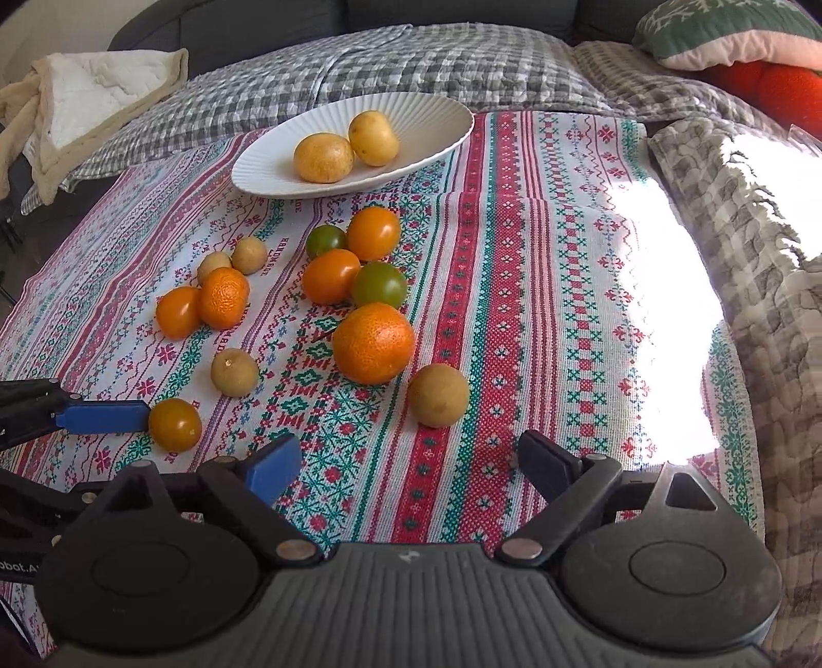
Comparing the orange at (372,344) with the small tan round fruit at (437,388), the longer one in reality is the orange.
Pushing the small tan round fruit at (437,388) to the plate at (429,124) moves it, in depth from the camera, farther
Relative to the plate at (429,124), the orange at (372,344) in camera depth is closer.
Toward the plate at (429,124), the small tan round fruit at (437,388) must move in the image in this vertical direction: up.
Vertical direction in the photo, the plate at (429,124) to the orange at (372,344): down.
